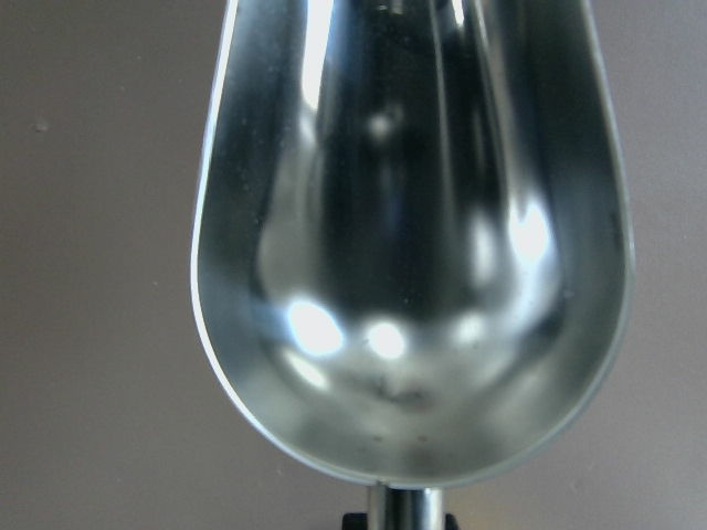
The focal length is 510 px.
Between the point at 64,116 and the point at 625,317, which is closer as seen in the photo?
the point at 625,317

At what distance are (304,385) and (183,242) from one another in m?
0.169

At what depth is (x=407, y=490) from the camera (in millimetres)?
127

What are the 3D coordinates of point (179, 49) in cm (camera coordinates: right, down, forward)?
(-9.0, -11.0, 26.2)

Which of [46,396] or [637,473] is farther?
[637,473]

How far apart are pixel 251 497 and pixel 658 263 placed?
29.8 centimetres

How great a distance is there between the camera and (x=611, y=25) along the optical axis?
0.896 ft

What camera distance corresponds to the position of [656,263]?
31.2 centimetres

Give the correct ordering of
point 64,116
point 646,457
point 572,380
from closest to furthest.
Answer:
point 572,380
point 64,116
point 646,457

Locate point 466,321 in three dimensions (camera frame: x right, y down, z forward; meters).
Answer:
(0.035, 0.018, 0.159)

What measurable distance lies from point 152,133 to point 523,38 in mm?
193

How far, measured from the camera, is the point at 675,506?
0.362 m

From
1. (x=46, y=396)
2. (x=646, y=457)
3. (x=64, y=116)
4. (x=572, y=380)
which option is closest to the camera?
(x=572, y=380)

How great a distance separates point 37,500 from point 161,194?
8.62 inches

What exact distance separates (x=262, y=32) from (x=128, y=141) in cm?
14.8

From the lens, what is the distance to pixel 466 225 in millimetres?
164

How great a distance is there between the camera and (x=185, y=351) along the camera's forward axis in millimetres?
307

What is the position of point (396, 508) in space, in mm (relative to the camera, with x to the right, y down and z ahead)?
(10, 60, 126)

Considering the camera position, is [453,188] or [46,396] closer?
[453,188]

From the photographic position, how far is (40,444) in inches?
12.45

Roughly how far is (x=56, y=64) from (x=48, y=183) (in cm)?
6.2

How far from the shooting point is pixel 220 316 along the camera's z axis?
0.505 feet

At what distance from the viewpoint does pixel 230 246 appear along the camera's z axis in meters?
0.160
